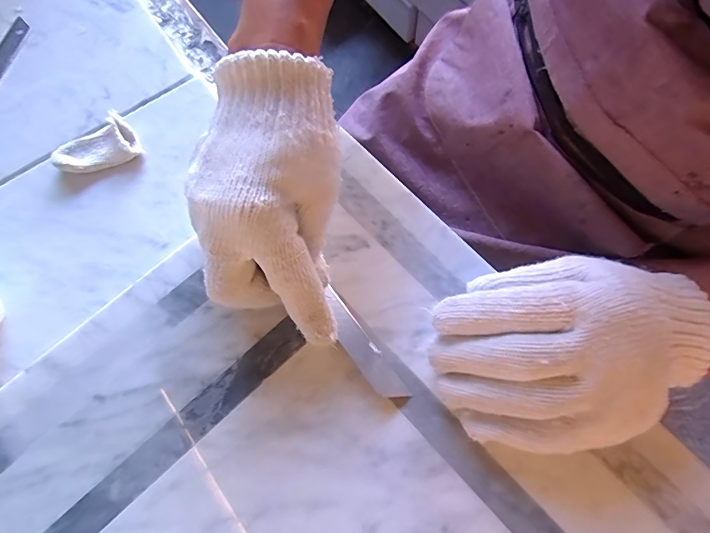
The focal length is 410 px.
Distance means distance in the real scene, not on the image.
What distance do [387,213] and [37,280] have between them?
0.758ft

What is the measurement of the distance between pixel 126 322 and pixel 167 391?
0.05 meters

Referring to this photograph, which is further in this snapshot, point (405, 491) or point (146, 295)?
point (146, 295)

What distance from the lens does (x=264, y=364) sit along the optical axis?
239 mm

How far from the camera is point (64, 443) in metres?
0.23

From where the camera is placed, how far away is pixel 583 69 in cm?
27.9

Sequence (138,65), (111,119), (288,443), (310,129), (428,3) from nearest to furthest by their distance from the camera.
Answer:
(310,129) → (288,443) → (111,119) → (138,65) → (428,3)

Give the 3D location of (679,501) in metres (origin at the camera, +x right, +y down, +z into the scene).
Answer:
(0.168, 0.122, 0.207)

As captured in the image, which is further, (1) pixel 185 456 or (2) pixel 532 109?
(2) pixel 532 109

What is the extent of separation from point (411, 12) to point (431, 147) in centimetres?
90.7

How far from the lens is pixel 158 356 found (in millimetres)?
242

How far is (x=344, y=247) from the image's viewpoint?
0.26 metres

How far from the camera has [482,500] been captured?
0.21 meters

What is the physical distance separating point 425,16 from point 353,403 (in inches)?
46.05

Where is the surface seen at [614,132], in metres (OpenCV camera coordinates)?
(0.176, -0.091, 0.276)

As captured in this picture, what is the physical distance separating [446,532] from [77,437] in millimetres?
206

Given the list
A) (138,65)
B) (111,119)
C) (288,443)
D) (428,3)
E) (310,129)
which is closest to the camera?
(310,129)

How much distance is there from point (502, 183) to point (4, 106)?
1.306 ft

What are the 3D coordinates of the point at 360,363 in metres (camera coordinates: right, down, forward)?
(0.003, 0.056, 0.236)

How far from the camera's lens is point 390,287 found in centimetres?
25.0

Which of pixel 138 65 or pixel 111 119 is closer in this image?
pixel 111 119

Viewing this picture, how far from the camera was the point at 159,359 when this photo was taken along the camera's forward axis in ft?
0.79

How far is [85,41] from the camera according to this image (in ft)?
1.10
